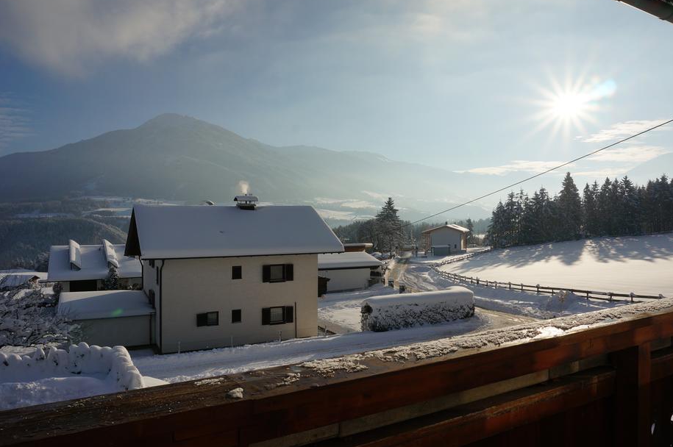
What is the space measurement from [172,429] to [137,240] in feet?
80.2

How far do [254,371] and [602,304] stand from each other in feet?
99.2

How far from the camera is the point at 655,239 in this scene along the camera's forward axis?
59.6 metres

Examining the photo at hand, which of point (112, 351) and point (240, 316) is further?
point (240, 316)

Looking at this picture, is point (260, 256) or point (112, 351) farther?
point (260, 256)

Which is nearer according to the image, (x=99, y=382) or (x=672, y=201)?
(x=99, y=382)

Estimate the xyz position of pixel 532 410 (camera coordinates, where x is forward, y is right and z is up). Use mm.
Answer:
(1857, 843, -807)

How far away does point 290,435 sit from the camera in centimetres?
130

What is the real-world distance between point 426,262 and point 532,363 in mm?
65969

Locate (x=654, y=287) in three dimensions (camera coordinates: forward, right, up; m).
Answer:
(32.20, 23.80, -4.75)

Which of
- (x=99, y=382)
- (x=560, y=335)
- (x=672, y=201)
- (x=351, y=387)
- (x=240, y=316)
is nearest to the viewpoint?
(x=351, y=387)

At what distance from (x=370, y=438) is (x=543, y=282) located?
42.1 m

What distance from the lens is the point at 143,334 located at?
832 inches

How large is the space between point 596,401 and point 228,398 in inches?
75.9

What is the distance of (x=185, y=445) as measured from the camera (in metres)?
1.06

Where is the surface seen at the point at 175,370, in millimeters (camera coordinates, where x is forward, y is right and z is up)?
(16252, -6203, -5638)

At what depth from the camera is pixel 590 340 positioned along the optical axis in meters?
2.00

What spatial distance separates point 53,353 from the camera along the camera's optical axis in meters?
8.18

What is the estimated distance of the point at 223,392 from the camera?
46.8 inches

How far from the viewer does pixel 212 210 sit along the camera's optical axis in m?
25.0

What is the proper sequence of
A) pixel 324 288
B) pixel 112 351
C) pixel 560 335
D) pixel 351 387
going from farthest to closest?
pixel 324 288 → pixel 112 351 → pixel 560 335 → pixel 351 387

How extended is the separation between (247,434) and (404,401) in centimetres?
54

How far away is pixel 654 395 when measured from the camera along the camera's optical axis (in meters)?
2.47
